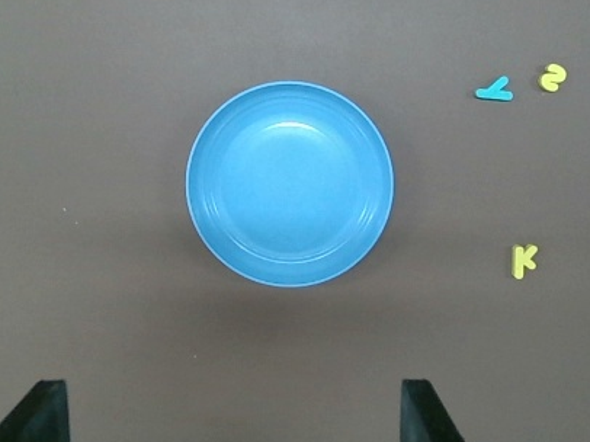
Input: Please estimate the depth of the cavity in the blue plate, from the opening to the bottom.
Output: 0.6 in.
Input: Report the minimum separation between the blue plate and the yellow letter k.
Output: 5.2 in.
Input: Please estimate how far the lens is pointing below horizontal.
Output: 79 deg.
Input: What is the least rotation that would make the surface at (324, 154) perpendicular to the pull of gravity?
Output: 2 deg.
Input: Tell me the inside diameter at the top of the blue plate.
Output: 7.3 in.
